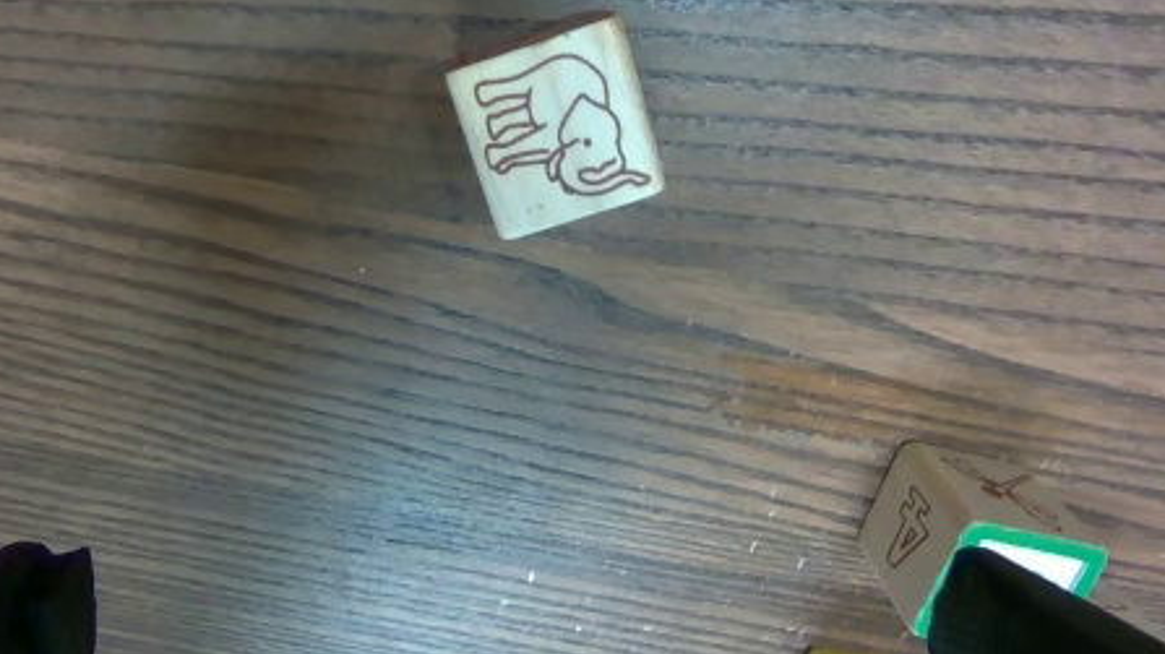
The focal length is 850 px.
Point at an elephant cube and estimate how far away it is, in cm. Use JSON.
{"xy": [553, 128], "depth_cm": 13.9}
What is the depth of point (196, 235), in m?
0.179
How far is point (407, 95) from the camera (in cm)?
16.8
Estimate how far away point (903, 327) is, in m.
0.182
